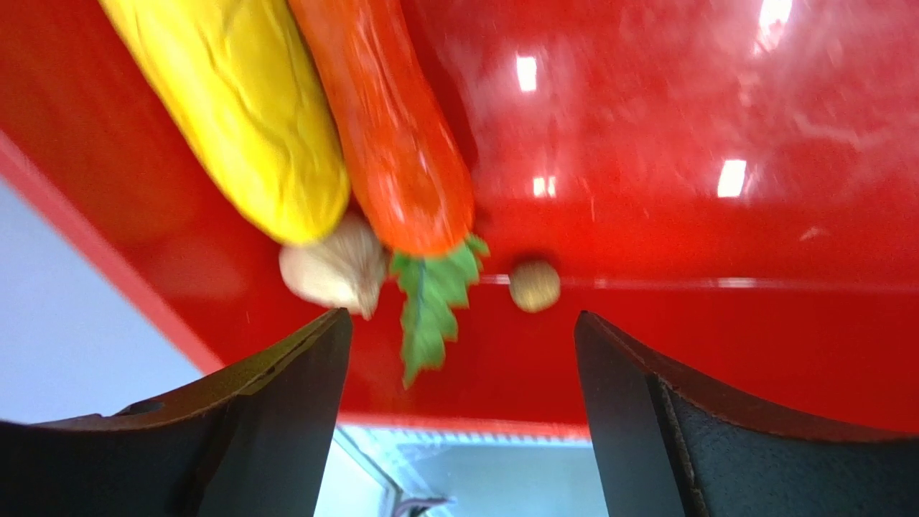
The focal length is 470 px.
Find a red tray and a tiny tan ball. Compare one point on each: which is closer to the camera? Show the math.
Red tray: pixel (701, 162), depth ≈ 17.6 cm
Tiny tan ball: pixel (533, 285), depth ≈ 21.8 cm
Compare the depths: 17.6 < 21.8
Closer: red tray
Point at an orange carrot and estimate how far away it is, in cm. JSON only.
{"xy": [389, 130], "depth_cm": 14.4}
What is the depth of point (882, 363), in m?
0.198
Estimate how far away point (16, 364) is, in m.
0.195
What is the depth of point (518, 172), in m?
0.189
